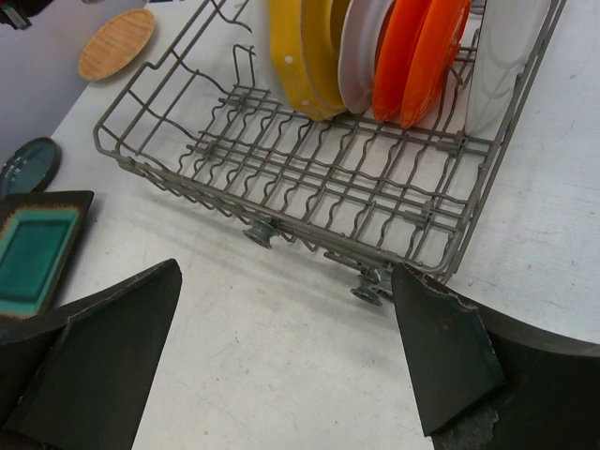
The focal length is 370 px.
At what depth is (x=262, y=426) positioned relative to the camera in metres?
0.32

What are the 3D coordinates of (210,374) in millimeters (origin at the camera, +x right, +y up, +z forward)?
(-89, -143, 363)

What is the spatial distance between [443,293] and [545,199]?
0.913 ft

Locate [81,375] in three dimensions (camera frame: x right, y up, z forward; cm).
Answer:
(-5.1, -3.4, 8.4)

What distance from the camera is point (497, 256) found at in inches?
12.34

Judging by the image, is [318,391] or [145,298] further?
[318,391]

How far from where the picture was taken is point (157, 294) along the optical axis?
0.13 metres

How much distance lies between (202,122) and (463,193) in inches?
14.35

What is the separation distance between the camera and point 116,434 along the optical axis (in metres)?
0.10

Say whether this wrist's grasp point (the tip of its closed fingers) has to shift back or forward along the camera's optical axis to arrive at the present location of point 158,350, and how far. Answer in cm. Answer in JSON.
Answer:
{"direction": "back", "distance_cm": 1.9}

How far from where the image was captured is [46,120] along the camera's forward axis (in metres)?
0.70

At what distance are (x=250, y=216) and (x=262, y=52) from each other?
0.479 ft

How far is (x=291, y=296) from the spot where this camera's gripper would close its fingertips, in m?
0.22

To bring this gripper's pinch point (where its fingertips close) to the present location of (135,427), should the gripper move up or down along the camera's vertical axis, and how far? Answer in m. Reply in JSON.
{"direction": "down", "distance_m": 0.045}

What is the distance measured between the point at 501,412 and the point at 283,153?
39.2 cm

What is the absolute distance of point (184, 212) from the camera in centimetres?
46.8

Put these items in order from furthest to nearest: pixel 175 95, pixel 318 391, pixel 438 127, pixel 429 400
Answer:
pixel 175 95 > pixel 438 127 > pixel 318 391 > pixel 429 400

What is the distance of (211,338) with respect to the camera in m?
0.38

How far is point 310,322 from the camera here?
0.35 metres

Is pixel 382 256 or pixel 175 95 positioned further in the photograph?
pixel 175 95

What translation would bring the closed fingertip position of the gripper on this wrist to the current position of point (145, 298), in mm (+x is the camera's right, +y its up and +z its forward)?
(-44, -5, -31)

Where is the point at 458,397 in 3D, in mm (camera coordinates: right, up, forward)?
(39, -41, 90)

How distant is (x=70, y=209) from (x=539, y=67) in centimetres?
61.0

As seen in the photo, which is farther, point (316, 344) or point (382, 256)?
point (316, 344)

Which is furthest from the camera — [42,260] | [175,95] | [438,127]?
[175,95]

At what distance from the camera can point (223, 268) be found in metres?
0.41

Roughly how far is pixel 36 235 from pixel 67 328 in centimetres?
56.9
